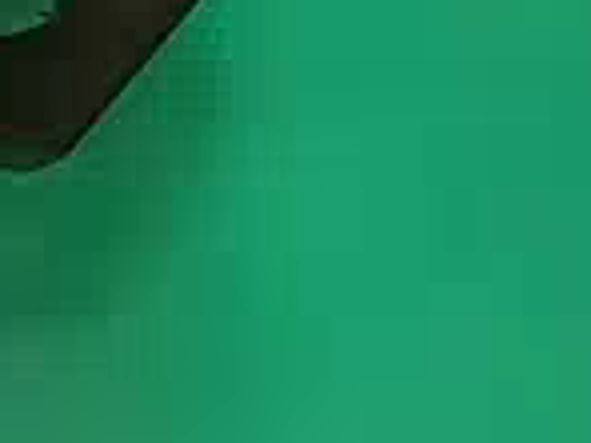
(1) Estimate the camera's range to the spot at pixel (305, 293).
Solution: 252 millimeters
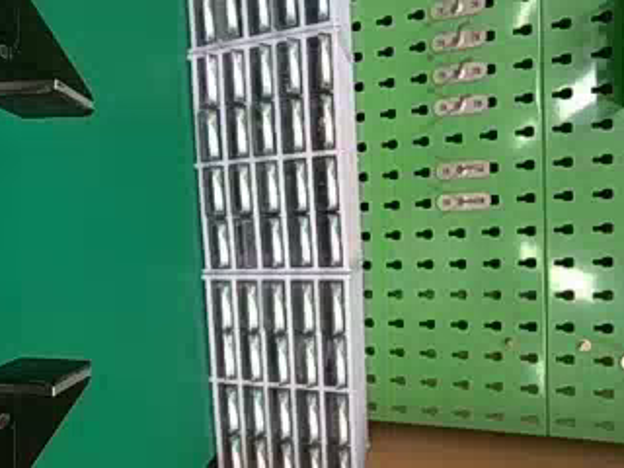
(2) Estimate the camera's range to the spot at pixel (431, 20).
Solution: 675 millimeters
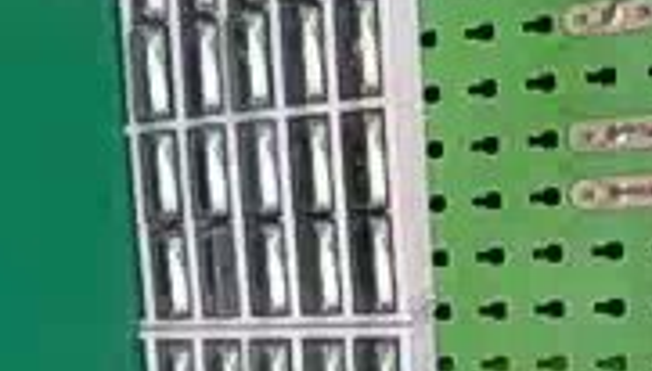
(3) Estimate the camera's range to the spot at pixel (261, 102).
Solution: 611 millimeters
